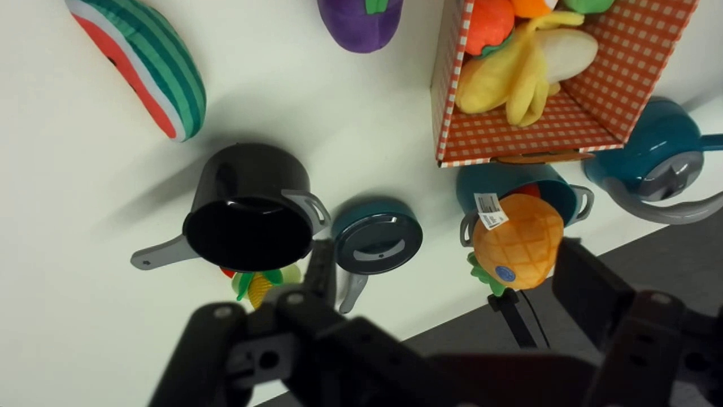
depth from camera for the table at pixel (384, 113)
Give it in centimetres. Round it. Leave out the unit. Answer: 43
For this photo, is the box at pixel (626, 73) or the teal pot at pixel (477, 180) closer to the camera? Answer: box
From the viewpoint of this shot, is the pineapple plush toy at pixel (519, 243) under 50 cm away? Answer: yes
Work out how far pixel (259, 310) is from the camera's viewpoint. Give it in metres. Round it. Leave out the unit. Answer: 0.12
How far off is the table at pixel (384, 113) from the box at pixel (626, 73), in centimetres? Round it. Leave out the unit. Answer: 22
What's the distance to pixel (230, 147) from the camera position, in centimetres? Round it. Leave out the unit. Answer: 40
